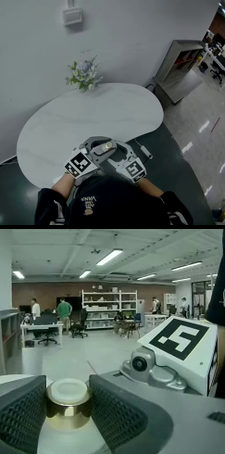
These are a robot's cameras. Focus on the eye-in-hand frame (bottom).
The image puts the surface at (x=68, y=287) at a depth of 14.5 ft.
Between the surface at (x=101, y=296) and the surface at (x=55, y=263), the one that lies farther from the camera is the surface at (x=101, y=296).
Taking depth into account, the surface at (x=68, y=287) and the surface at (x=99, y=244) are 6.5 ft apart.
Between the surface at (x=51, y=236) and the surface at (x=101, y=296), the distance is 9.1 ft.
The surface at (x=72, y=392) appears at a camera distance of 0.3 ft.
